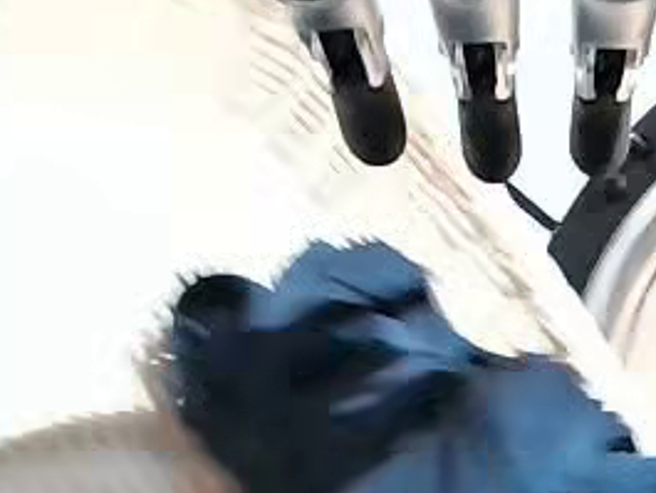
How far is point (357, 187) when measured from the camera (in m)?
0.300

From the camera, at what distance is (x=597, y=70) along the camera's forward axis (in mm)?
157

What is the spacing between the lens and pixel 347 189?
29.9 cm

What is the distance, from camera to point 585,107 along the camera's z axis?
0.169 meters

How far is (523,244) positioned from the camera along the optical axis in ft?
0.933

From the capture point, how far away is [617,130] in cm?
17.2

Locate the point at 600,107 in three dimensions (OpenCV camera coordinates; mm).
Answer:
(59, -31, 167)

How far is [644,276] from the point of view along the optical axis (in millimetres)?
445

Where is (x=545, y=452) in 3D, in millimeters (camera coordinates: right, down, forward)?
(55, 53, 191)

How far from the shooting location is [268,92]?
11.27 inches

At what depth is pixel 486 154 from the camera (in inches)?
7.01
